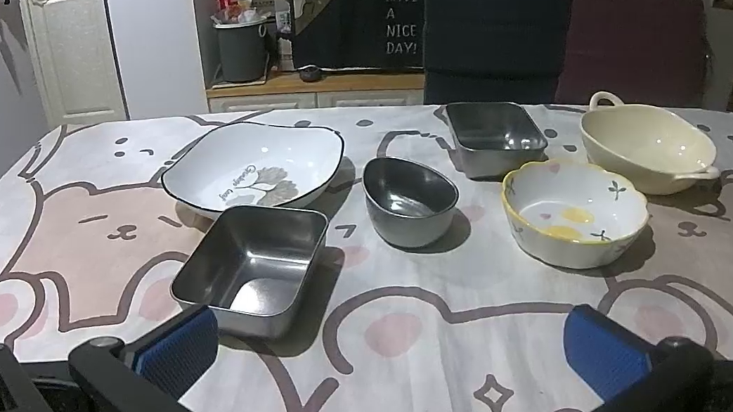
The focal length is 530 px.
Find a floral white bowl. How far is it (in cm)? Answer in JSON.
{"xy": [575, 221], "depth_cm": 53.0}
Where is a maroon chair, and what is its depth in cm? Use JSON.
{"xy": [635, 48], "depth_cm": 200.7}
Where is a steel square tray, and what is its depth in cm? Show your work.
Pixel: (253, 269)
Endpoints: (203, 236), (305, 290)
Span in pixels = √((305 − 203)² + (290 − 236)²) = 115 px
Actual span ≈ 10.3 cm
Distance from the camera = focal length × actual span / span in pixels = 530 × 10.3 / 115 = 47.5 cm
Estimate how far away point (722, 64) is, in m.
2.25
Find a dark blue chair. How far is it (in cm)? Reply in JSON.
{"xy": [495, 39], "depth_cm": 133.8}
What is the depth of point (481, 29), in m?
1.33
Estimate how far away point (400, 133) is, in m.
0.72
